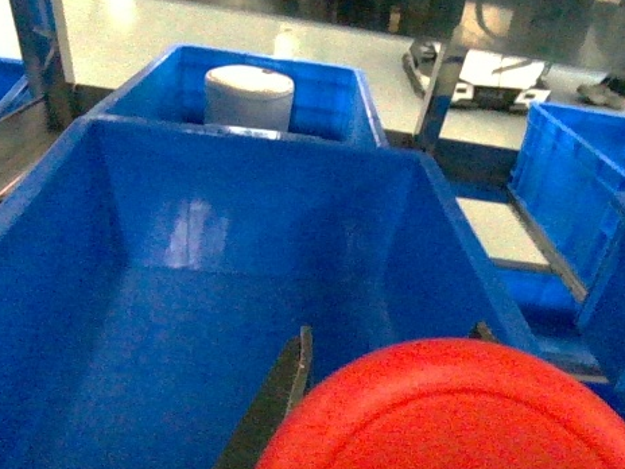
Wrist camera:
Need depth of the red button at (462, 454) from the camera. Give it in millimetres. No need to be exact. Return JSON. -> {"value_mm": 70}
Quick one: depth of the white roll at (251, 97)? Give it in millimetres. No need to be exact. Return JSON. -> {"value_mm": 836}
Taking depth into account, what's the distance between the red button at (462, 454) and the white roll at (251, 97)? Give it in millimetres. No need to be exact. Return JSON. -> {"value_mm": 810}
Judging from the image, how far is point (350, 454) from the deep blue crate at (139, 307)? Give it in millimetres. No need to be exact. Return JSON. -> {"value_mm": 526}
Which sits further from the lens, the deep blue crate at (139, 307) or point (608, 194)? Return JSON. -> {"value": "point (608, 194)"}
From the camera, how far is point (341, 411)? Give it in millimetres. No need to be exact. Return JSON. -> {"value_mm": 72}
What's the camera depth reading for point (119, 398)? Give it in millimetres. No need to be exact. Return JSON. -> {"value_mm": 468}
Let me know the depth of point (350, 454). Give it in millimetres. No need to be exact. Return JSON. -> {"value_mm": 69}
